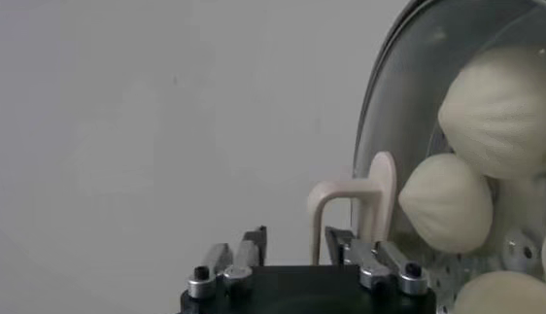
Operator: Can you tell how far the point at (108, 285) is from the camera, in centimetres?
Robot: I'd say 51 cm.
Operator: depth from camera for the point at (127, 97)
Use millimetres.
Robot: The point at (127, 97) sits about 493 mm away.
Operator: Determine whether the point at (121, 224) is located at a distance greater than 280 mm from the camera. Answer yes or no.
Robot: yes
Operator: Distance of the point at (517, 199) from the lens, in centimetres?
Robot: Roughly 20 cm.
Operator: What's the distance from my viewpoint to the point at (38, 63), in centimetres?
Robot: The depth is 49 cm.
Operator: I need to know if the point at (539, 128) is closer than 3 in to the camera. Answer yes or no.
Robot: no
